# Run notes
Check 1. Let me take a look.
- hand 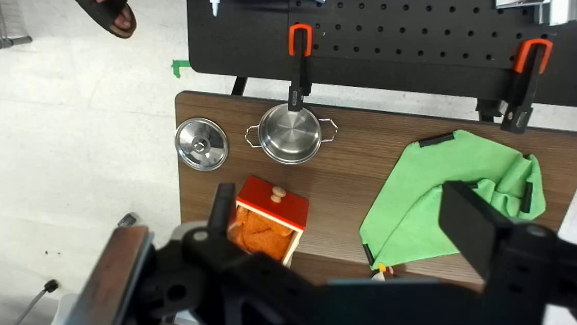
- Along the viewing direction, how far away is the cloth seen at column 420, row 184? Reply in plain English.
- It's 62.1 centimeters away.
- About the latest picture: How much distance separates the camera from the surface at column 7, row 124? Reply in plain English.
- 169.9 centimeters, roughly.
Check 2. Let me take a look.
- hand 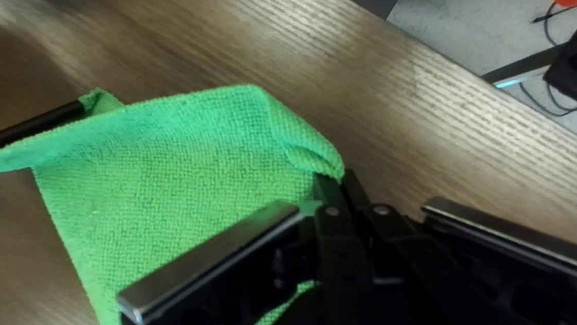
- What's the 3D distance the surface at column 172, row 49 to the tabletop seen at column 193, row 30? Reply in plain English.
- Straight line: 1.6 centimeters.
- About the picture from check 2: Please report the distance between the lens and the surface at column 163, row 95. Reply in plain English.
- Depth: 21.0 centimeters.
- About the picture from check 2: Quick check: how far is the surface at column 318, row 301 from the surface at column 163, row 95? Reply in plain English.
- Just about 16.2 centimeters.
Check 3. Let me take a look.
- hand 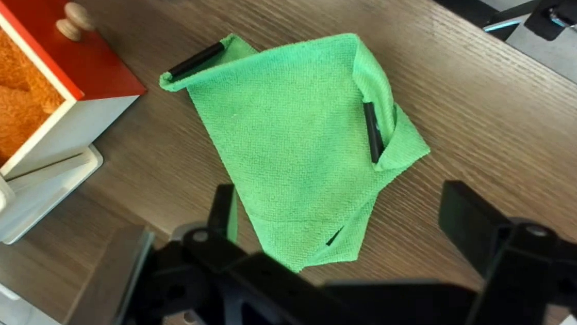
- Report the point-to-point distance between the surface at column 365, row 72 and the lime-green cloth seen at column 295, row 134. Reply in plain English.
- Just about 7.6 centimeters.
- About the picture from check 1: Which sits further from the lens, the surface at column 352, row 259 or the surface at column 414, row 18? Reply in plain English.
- It would be the surface at column 352, row 259.
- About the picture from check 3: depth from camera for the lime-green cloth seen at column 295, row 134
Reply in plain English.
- About 32.1 centimeters from the camera.
